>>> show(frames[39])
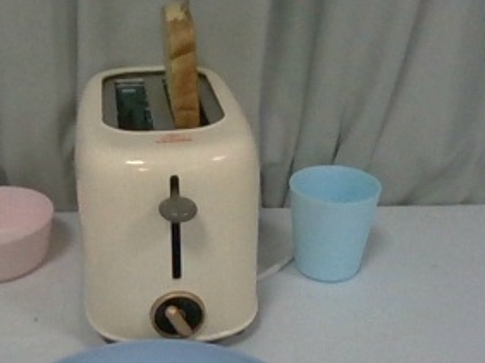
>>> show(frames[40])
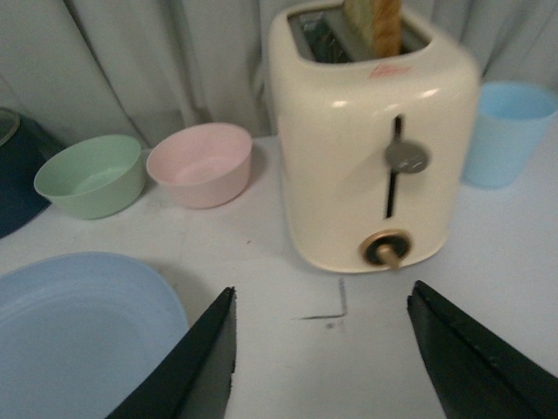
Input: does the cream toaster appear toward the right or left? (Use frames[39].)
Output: left
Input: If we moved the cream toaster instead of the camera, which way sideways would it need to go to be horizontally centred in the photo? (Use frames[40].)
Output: left
